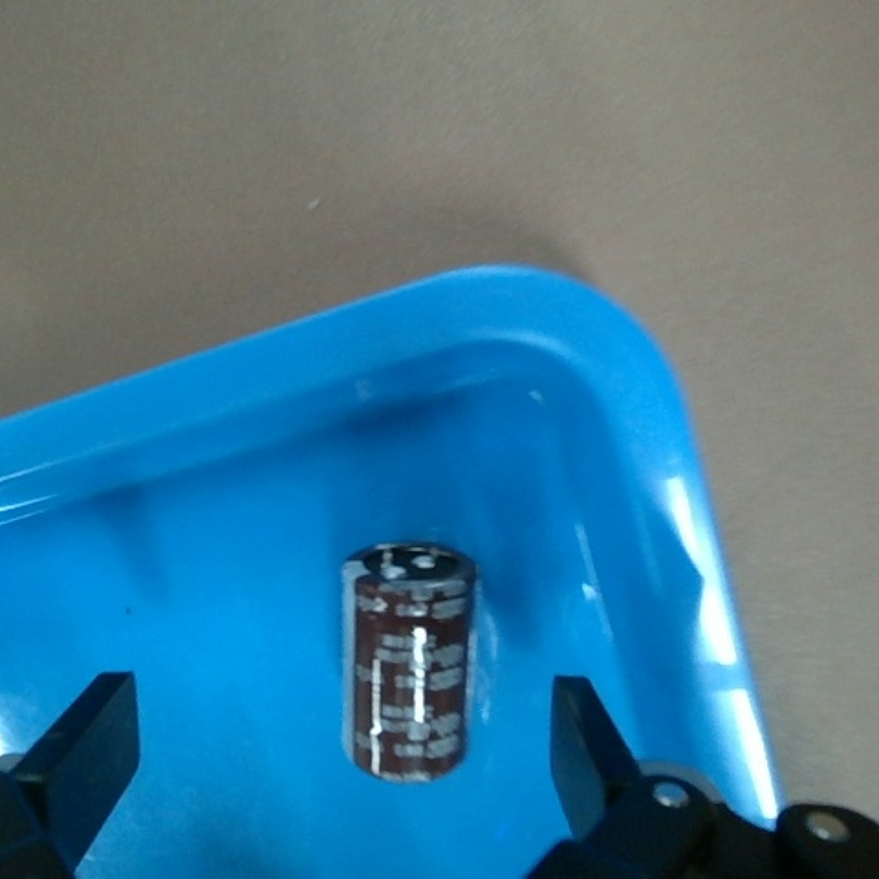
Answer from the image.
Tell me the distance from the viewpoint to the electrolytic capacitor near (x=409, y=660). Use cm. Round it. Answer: 15
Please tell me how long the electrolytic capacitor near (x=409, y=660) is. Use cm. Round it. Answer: 5
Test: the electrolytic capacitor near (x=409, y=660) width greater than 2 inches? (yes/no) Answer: no
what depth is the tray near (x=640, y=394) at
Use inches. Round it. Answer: 5
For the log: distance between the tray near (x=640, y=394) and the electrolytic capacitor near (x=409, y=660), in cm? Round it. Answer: 7
